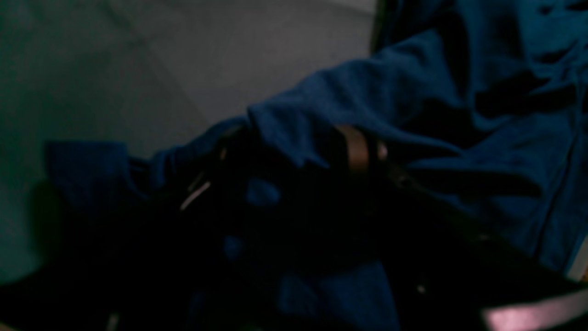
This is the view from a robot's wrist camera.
**Which sits in front relative to the camera, the spot at pixel column 118, row 134 or the spot at pixel column 103, row 181? Use a full sentence.**
When the spot at pixel column 118, row 134 and the spot at pixel column 103, row 181 are compared by distance to the camera, the closer is the spot at pixel column 103, row 181.

**If you measured straight from the spot at pixel column 100, row 111 to the spot at pixel column 12, row 84 with a ruler, what would you get? Use a full sentence.**
The spot at pixel column 12, row 84 lies at a distance from the spot at pixel column 100, row 111 of about 39 millimetres.

**Using depth, how far is the spot at pixel column 144, row 55 from the spot at pixel column 103, row 181? Reply in plain English.**
Straight-line distance, the spot at pixel column 144, row 55 to the spot at pixel column 103, row 181: 71 millimetres.

